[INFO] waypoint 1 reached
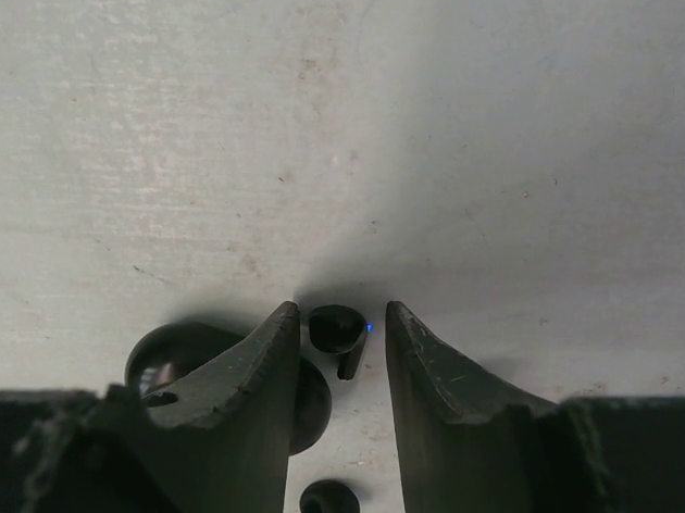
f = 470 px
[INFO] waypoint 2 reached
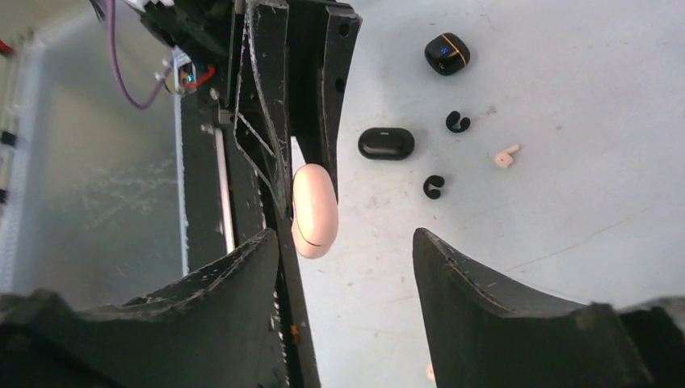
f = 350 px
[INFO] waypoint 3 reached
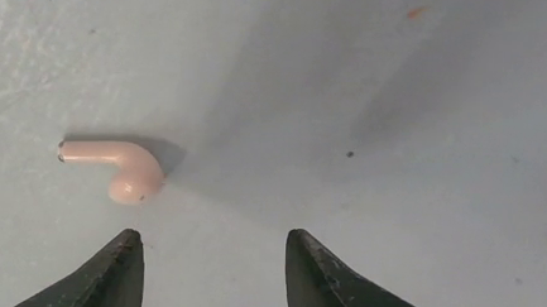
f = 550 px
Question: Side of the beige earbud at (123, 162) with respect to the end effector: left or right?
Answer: Left.

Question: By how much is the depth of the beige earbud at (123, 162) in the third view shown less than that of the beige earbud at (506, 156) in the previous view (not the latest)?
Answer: 0.202 metres.

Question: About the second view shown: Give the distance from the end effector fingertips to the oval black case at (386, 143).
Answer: About 0.266 metres.

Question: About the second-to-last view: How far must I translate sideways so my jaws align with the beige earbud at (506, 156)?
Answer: Right 0.171 metres.

